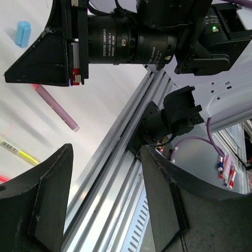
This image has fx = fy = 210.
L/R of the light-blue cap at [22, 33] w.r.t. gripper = Left
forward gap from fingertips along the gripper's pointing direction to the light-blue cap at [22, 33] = 284mm
